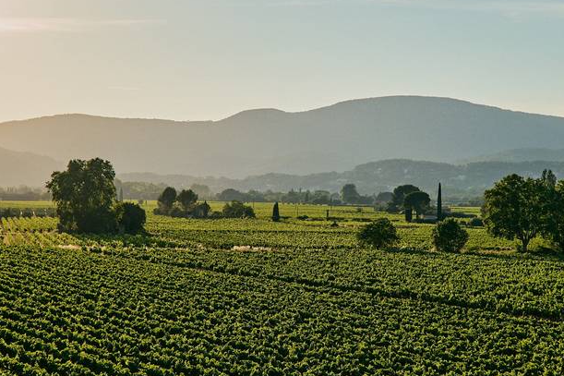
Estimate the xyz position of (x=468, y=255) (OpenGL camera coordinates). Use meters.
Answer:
(23.07, -8.36, -73.81)

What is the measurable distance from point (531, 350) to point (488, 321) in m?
6.35

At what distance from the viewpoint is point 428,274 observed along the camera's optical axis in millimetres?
56443

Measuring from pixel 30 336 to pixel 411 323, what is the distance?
864 inches

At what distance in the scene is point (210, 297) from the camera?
4350cm

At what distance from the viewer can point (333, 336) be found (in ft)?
110

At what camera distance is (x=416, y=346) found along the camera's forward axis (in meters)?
31.6

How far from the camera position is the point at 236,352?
29.6 meters

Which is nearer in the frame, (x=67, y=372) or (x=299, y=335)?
(x=67, y=372)

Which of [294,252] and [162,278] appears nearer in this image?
[162,278]

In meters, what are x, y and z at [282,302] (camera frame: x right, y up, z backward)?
(0.08, -8.17, -42.69)

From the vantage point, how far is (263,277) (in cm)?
5491

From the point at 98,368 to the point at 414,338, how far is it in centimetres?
1713

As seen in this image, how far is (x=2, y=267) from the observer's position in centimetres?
5366

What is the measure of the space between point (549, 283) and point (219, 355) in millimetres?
34990

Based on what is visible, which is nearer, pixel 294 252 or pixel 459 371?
pixel 459 371

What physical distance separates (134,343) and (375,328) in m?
14.2

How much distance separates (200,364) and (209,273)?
28040 millimetres

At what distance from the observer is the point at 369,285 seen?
51.2 meters

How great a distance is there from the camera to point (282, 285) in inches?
2007

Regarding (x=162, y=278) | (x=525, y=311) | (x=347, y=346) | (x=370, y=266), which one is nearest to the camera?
(x=347, y=346)

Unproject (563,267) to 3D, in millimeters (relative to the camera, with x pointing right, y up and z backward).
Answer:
(29133, -8233, -61546)

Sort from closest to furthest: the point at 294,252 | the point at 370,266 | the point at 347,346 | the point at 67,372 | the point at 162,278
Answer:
1. the point at 67,372
2. the point at 347,346
3. the point at 162,278
4. the point at 370,266
5. the point at 294,252
